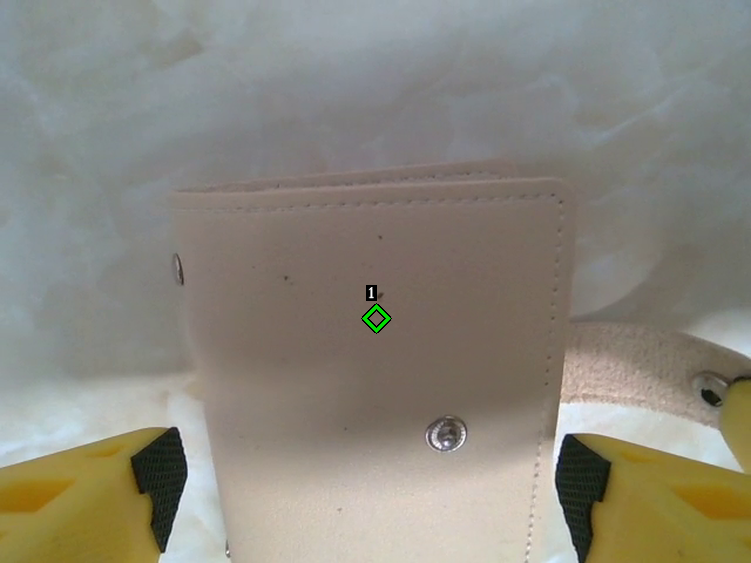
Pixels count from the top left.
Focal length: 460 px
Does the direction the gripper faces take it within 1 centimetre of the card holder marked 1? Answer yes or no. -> No.
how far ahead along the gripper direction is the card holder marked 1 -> Approximately 0.5 centimetres.
